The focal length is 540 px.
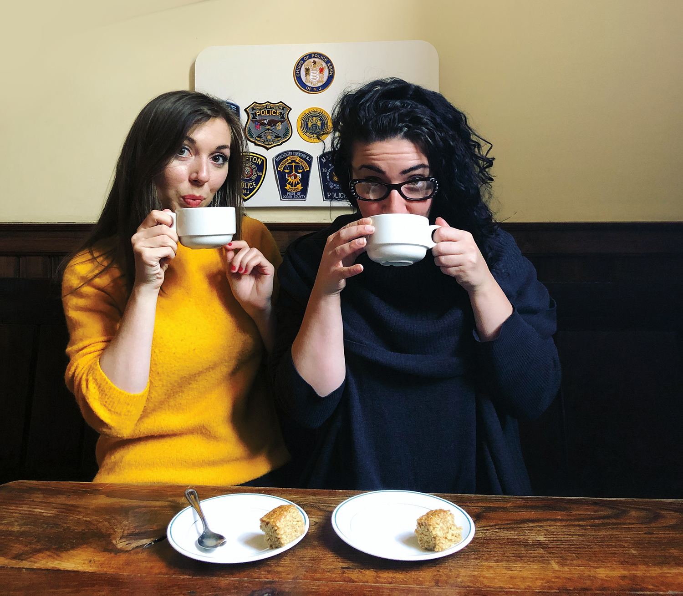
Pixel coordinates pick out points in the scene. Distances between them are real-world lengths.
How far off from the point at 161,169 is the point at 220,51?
29.0 inches

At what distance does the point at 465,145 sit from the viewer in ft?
3.71

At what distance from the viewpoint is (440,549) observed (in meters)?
0.64

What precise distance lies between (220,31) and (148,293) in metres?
1.04

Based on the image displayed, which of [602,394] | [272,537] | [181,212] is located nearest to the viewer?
[272,537]

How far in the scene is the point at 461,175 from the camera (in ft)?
3.62

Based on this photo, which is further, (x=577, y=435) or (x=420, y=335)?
(x=577, y=435)

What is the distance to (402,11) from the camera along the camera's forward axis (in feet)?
5.34

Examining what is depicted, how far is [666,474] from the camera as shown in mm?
1500

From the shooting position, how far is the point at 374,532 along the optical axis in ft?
2.29

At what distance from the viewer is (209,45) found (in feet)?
5.53

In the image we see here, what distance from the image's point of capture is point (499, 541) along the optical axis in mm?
678

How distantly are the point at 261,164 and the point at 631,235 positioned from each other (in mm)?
1137

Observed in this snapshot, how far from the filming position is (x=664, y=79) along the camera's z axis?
1.56 metres

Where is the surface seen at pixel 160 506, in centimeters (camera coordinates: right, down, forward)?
(-26, 30, 78)

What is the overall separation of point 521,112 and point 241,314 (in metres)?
1.04

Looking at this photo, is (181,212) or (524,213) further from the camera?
(524,213)

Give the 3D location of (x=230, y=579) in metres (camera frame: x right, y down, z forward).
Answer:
(-0.13, 0.32, 0.61)

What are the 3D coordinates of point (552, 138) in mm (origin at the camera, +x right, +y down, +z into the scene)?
(629, -477, 1608)

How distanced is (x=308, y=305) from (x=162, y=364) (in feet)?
1.14

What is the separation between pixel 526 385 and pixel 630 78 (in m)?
1.08

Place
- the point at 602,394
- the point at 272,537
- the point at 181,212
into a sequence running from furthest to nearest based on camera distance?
the point at 602,394 → the point at 181,212 → the point at 272,537

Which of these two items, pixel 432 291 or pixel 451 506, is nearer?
pixel 451 506
